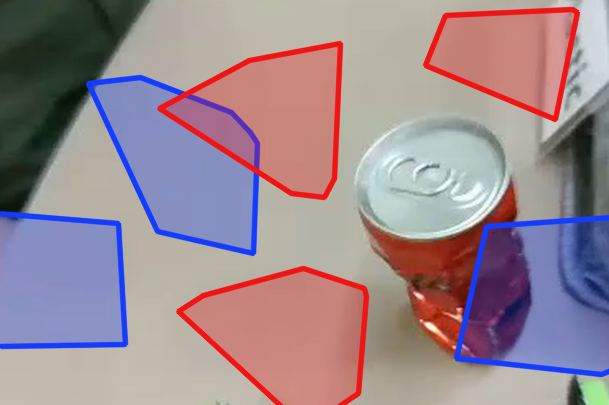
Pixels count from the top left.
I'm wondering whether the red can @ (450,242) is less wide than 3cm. nope
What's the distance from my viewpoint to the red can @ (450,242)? approx. 17.5cm
